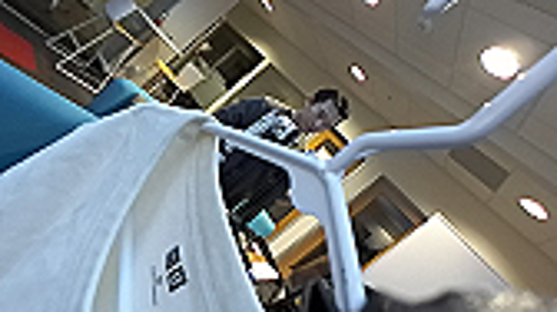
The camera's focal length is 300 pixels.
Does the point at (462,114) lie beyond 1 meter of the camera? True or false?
true
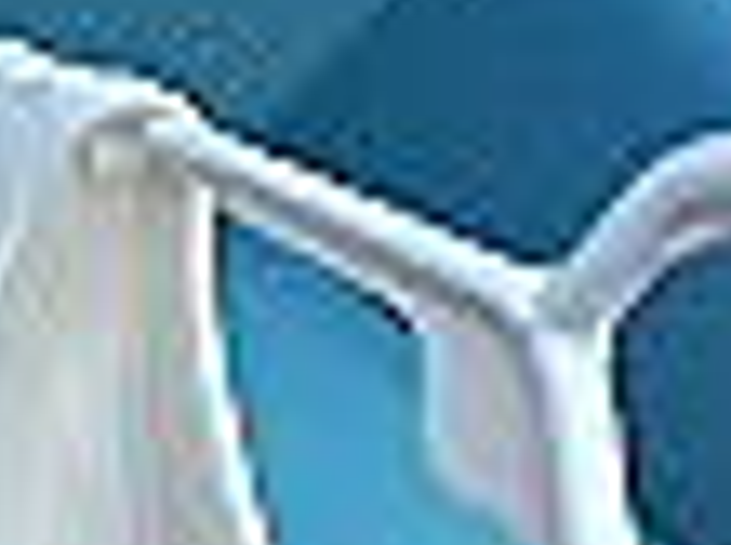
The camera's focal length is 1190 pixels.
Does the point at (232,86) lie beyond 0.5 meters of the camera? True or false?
true
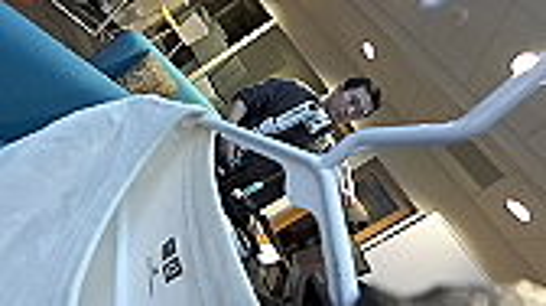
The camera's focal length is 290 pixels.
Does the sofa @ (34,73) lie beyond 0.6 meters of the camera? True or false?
true
